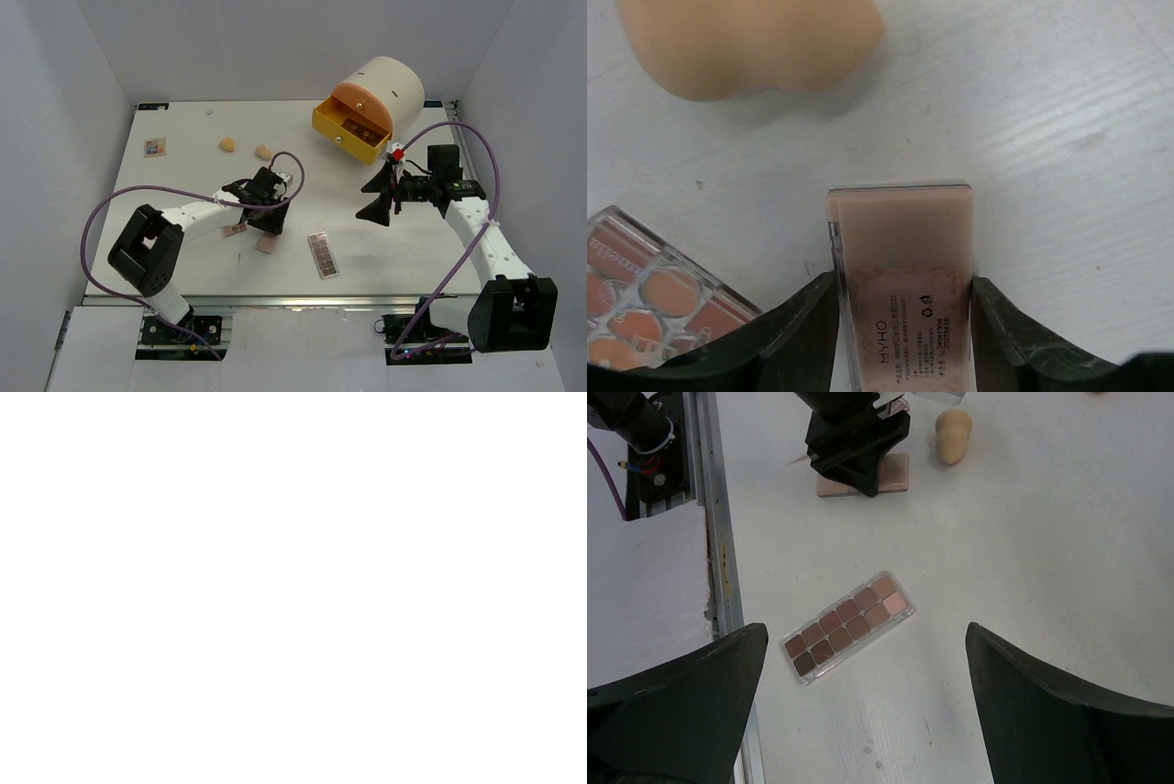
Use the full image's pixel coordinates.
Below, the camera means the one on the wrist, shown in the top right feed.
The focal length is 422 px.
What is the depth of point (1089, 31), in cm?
11.8
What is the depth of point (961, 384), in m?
0.16
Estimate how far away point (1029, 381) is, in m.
0.06
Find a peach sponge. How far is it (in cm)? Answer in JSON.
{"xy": [748, 19], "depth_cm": 8.7}
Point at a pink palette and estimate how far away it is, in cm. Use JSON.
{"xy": [903, 339], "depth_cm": 14.7}
